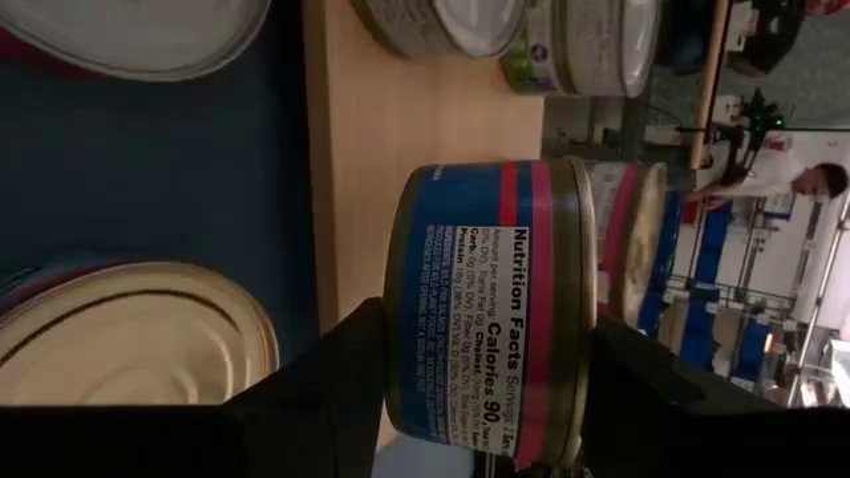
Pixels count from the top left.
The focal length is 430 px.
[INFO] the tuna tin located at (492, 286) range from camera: 8.9 cm
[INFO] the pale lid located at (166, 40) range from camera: 11.5 cm
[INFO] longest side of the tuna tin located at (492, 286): 6.7 cm
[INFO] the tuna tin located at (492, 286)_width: 4.3 cm
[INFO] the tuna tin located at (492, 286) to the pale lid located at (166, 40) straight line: 10.8 cm
